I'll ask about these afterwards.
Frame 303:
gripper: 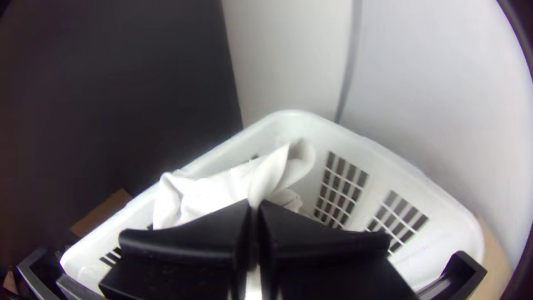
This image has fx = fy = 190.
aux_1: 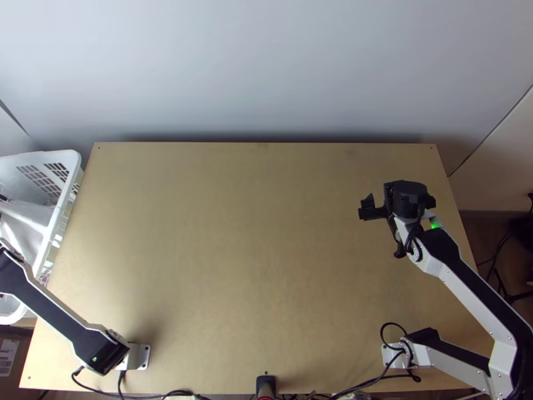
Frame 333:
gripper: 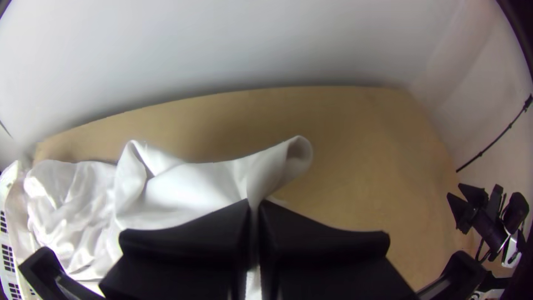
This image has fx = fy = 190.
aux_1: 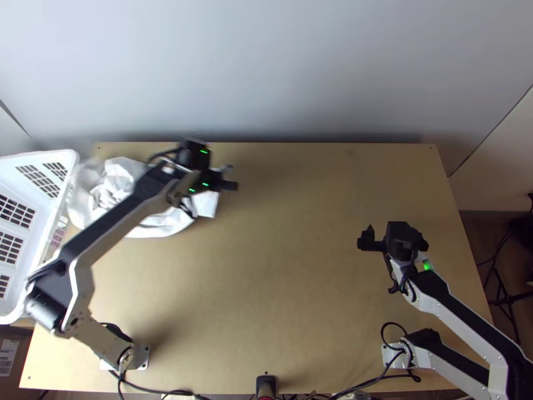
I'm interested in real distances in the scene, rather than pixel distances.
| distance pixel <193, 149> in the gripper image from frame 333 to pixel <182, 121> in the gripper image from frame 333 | 66 millimeters |
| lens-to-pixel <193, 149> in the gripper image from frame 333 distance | 306 millimeters |
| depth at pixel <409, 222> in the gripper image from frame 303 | 206 millimeters |
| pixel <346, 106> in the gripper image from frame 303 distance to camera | 465 millimeters |
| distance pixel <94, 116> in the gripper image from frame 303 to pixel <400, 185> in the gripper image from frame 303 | 729 millimeters |
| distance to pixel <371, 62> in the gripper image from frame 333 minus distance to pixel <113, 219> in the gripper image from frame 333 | 292 millimeters |
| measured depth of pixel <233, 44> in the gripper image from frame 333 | 385 millimeters |
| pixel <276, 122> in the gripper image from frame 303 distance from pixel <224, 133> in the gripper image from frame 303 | 581 millimeters |
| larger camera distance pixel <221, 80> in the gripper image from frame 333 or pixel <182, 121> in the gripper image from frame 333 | Pixel <221, 80> in the gripper image from frame 333 |
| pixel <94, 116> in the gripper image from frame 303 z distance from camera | 417 millimeters |
